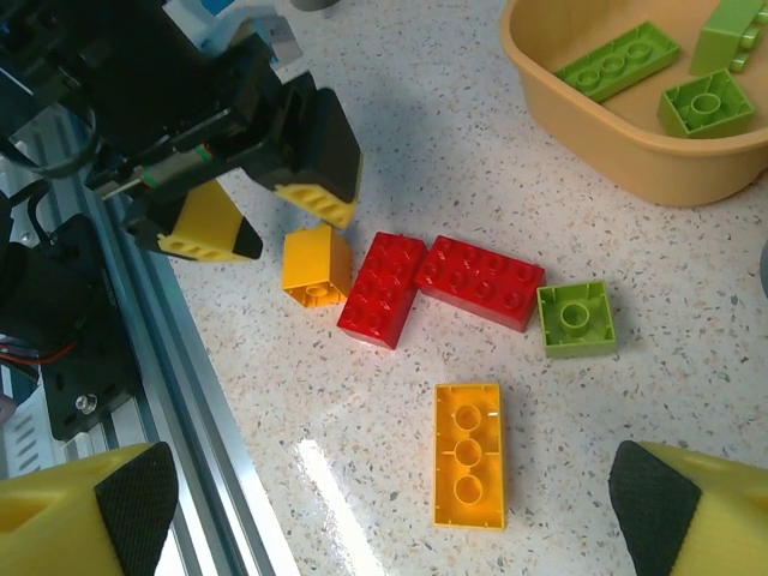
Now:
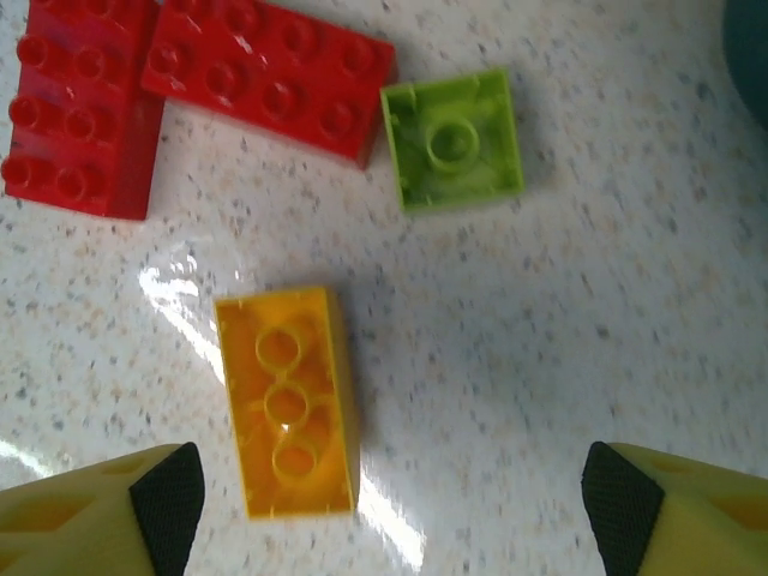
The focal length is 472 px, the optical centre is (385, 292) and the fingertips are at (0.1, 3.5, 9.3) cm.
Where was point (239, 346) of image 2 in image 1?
[444, 413]
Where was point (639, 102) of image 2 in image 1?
[693, 305]
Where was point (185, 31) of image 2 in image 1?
[439, 259]
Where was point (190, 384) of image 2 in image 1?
[401, 448]
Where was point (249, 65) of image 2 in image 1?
[469, 274]
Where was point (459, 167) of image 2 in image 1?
[579, 328]
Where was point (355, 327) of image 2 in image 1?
[511, 423]
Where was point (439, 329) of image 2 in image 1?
[566, 430]
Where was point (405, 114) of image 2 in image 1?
[549, 302]
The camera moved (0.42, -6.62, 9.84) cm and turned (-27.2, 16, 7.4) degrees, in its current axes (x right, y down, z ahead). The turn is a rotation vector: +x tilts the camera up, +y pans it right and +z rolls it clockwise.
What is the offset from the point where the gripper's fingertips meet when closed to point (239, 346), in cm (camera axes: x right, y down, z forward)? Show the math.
In image 1: (444, 413)
Lens distortion: small
With the camera's turn undone = (444, 413) rotated by (27.2, -16, -7.4) degrees = (309, 184)
Disparity in y = 184 − 346 = -162 px
Pixels from centre = 184 − 292 = -108 px
Depth = (focal length × move down − pixels from centre × move ahead) / disparity = (472 × (-6.62) − (-108) × 9.84) / (-162) = (-3124.64 − (-1062.72)) / (-162) = -2061.92 / (-162) = 12.7 cm
Right of the camera = (x − centre x) × depth / focal length = (239 − 385) × 12.7 / 472 = -3.9 cm
Down from the camera = (y − centre y) × depth / focal length = (346 − 292) × 12.7 / 472 = 1.5 cm
Offset = (right, down, depth) − fingertips = (-3.9, 1.5, 12.7) − (0.1, 3.5, 9.3) = (-4.0, -2.0, 3.4) cm
Between the fingers? no
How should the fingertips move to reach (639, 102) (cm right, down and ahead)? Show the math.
In image 1: (693, 305)
Lens distortion: small
With the camera's turn undone = (693, 305) rotated by (27.2, -16, -7.4) degrees = (538, 46)
Disparity in x = 538 − 639 = -101 px
Pixels from centre = 538 − 385 = 153 px
Depth = (focal length × move right − pixels from centre × move ahead) / disparity = (472 × 0.42 − 153 × 9.84) / (-101) = (198.24 − 1505.52) / (-101) = -1307.28 / (-101) = 12.9 cm
Right of the camera = (x − centre x) × depth / focal length = (639 − 385) × 12.9 / 472 = 6.9 cm
Down from the camera = (y − centre y) × depth / focal length = (102 − 292) × 12.9 / 472 = -5.2 cm
Offset = (right, down, depth) − fingertips = (6.9, -5.2, 12.9) − (0.1, 3.5, 9.3) = (6.8, -8.7, 3.6) cm
Between the fingers? no
